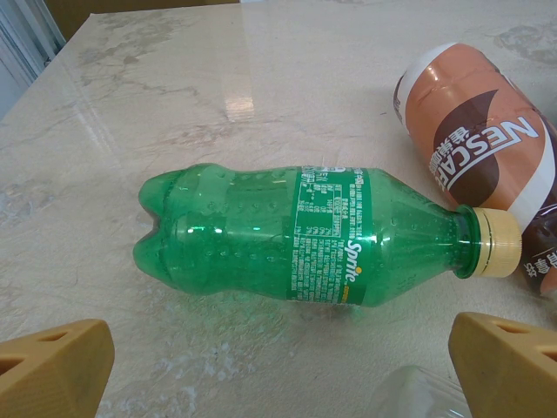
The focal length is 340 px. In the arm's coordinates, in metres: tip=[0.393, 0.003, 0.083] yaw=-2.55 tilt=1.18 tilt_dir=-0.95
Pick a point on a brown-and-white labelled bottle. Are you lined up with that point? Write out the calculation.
Brown-and-white labelled bottle: at (474, 144)
Spot straight below the gripper: (287, 391)
Gap right in the picture: about 0.095 m
Gap up in the picture: about 0.094 m
Picture right, in the arm's axes = (cos(yaw), sin(yaw)) = (cos(-2.55), sin(-2.55)) = (-0.830, -0.558)
Picture up, in the arm's axes = (-sin(yaw), cos(yaw)) = (0.558, -0.830)
Move = gap right * picture right + gap up * picture up = 0.095 * (-0.830, -0.558) + 0.094 * (0.558, -0.830) = (-0.026, -0.131) m
Goal = tip + move = (0.393, 0.003) + (-0.026, -0.131) = (0.367, -0.128) m
Distance to move = sqrt((-0.026)^2 + (-0.131)^2) = 0.134 m
Lined up (within 0.02 m)? 0.134 >= 0.02, so no
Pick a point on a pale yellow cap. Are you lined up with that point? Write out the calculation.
Pale yellow cap: at (499, 243)
Spot straight below the gripper: (287, 391)
Gap right in the picture: about 0.087 m
Gap up in the picture: about 0.042 m
Picture right, in the arm's axes = (cos(yaw), sin(yaw)) = (cos(-2.55), sin(-2.55)) = (-0.830, -0.558)
Picture up, in the arm's axes = (-sin(yaw), cos(yaw)) = (0.558, -0.830)
Move = gap right * picture right + gap up * picture up = 0.087 * (-0.830, -0.558) + 0.042 * (0.558, -0.830) = (-0.049, -0.083) m
Goal = tip + move = (0.393, 0.003) + (-0.049, -0.083) = (0.344, -0.080) m
Distance to move = sqrt((-0.049)^2 + (-0.083)^2) = 0.096 m
Lined up (within 0.02 m)? 0.096 >= 0.02, so no
